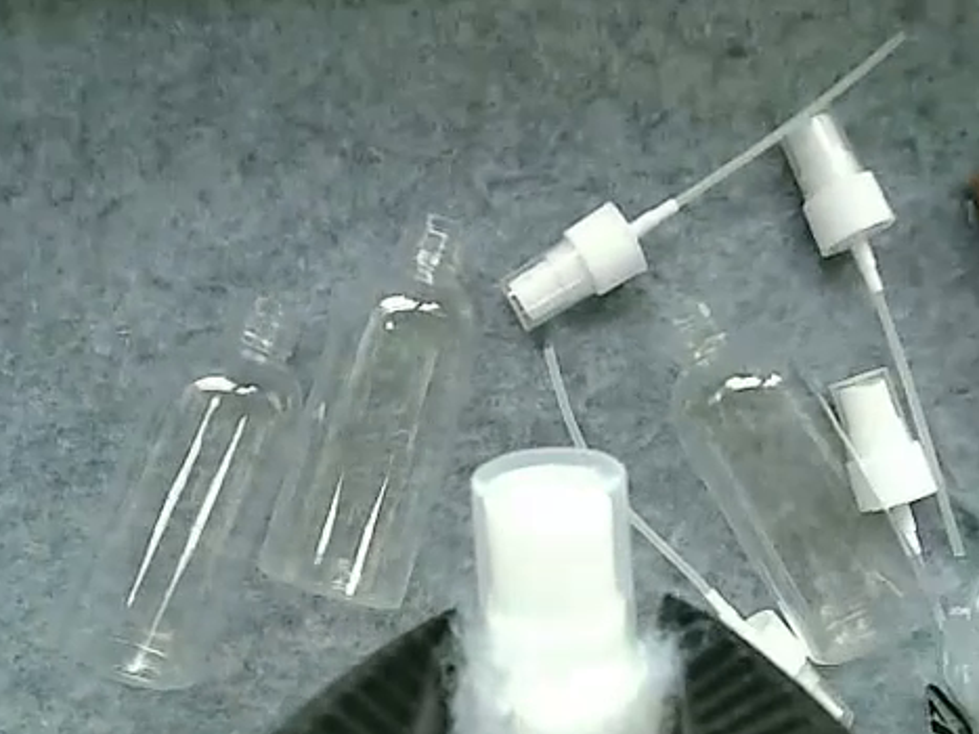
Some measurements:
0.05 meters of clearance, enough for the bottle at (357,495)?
yes
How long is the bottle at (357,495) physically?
In real life, the bottle at (357,495) is about 0.122 meters long.
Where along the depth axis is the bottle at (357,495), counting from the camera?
In this image, the depth of the bottle at (357,495) is roughly 0.294 meters.
